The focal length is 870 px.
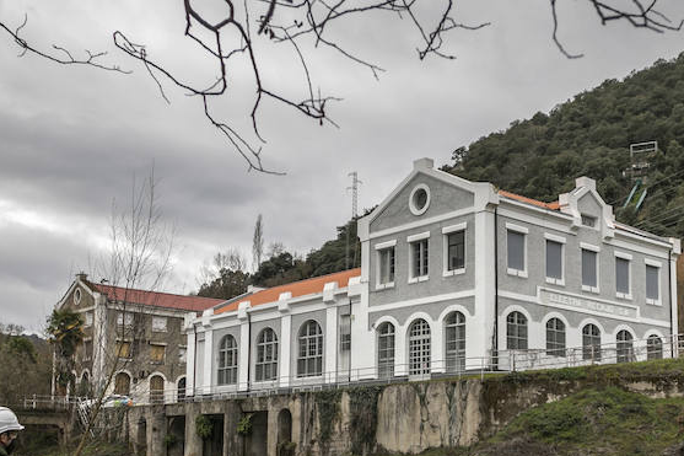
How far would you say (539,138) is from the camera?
71347 mm

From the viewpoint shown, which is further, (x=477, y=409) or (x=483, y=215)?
(x=483, y=215)

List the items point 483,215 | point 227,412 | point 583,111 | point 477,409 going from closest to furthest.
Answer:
point 477,409 → point 483,215 → point 227,412 → point 583,111

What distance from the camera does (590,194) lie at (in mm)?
38841

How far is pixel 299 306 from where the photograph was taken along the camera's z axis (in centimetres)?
4388

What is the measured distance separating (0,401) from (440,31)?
50.4 metres

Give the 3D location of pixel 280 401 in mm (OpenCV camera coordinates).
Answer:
(-2679, 7754, 38440)

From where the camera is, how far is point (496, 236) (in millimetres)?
35027

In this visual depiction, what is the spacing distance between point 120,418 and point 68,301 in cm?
1253

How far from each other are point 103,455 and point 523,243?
25.9 m

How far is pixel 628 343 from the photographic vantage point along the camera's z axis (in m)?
37.8

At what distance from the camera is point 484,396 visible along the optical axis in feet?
96.6

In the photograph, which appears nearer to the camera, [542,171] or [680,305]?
[680,305]

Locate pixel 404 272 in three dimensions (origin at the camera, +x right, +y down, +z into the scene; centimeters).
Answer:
(280, 201, 3817)

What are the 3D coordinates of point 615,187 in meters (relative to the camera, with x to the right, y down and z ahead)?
(18.07, -2.55, 57.19)

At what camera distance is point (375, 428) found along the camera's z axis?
3271 centimetres

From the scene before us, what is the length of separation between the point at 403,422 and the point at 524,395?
15.9ft

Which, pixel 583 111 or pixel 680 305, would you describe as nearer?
pixel 680 305

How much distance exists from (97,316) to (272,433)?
2317 cm

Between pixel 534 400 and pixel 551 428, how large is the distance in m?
2.06

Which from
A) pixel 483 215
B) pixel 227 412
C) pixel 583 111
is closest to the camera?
pixel 483 215

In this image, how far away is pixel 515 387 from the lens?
1163 inches

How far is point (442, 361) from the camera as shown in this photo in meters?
35.8
